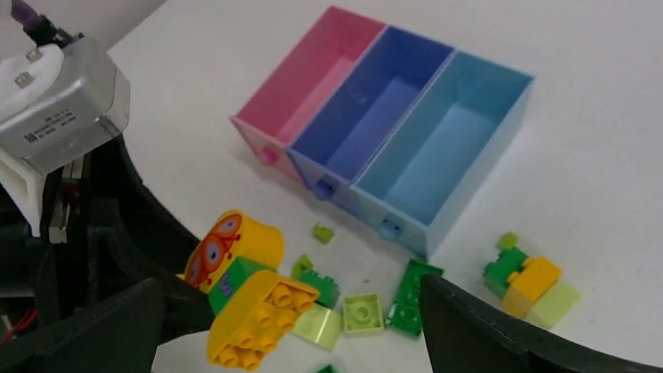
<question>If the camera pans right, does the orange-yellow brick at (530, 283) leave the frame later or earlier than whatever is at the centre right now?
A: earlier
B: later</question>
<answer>B</answer>
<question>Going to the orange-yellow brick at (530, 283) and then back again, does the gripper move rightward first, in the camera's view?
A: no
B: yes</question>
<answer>B</answer>
